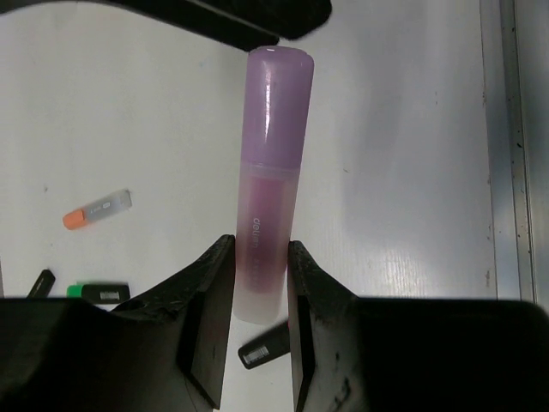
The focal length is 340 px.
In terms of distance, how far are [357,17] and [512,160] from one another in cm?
16.9

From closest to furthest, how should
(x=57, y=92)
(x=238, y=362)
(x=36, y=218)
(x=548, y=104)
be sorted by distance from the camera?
(x=548, y=104) → (x=238, y=362) → (x=57, y=92) → (x=36, y=218)

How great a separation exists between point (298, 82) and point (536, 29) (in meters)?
0.230

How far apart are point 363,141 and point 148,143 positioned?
0.248 m

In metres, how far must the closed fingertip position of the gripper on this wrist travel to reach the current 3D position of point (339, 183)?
0.169

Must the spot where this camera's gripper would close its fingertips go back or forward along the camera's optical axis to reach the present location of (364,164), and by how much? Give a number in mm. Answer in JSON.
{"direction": "forward", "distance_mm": 141}

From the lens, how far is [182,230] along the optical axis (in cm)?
38.1

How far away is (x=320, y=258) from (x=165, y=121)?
0.232 m

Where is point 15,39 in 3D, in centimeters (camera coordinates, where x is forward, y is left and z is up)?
(49.4, 38.4, 25.2)

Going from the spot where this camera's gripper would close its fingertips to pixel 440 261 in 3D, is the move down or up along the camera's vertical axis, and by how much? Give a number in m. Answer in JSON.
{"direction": "down", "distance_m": 0.025}

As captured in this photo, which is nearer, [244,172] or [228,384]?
[244,172]

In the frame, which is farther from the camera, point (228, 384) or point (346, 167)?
point (228, 384)

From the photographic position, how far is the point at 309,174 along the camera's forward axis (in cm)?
31.2

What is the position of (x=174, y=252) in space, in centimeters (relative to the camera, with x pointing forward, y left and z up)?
(38.8, 11.5, -5.0)

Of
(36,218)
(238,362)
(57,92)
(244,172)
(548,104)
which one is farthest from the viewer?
(36,218)

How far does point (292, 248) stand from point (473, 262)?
0.651 feet

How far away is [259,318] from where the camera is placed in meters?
0.151

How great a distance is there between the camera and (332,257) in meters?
0.308

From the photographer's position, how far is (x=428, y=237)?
0.272m

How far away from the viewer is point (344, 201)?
30.0cm

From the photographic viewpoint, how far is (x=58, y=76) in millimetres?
458

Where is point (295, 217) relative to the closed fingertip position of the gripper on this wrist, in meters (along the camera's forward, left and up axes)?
(0.171, -0.026, 0.009)

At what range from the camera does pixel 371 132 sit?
0.286 m

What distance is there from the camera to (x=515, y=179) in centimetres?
24.5

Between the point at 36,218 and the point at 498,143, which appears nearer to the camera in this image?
the point at 498,143

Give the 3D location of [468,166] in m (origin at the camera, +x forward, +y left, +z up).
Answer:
(0.257, -0.150, 0.032)

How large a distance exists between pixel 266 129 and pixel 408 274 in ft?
0.704
